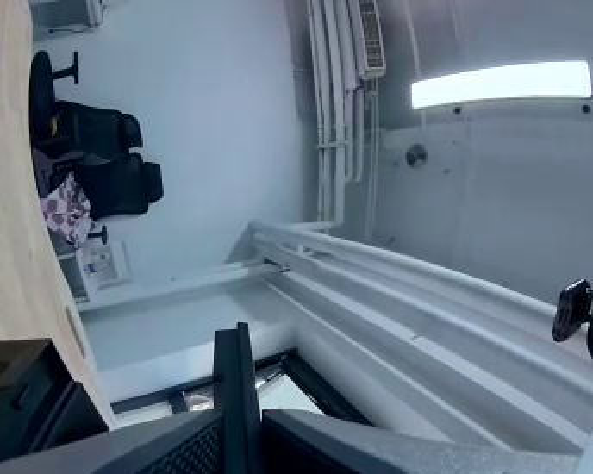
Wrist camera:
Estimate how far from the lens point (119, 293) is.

1.667 metres

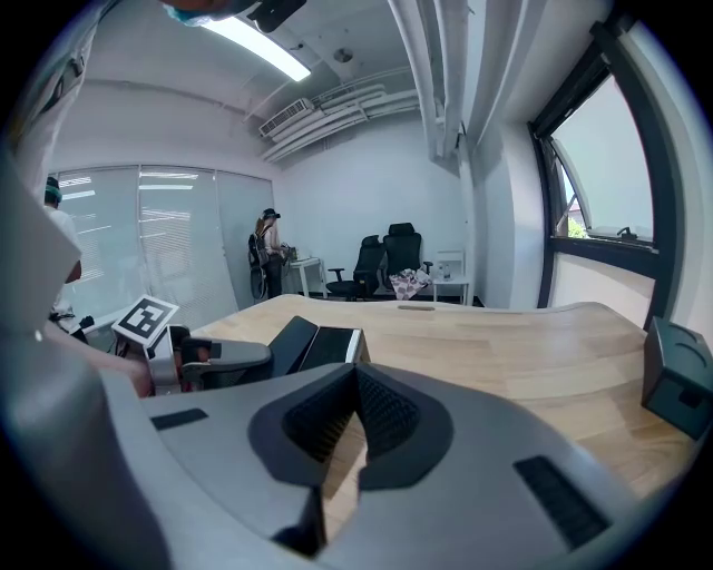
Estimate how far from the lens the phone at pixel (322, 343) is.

0.223 metres

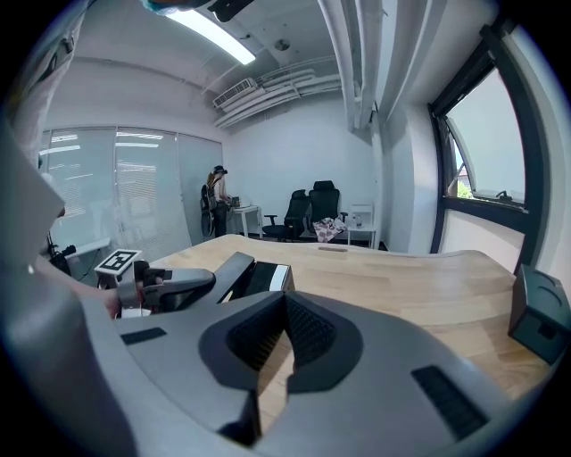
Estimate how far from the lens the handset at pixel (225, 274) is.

0.216 metres

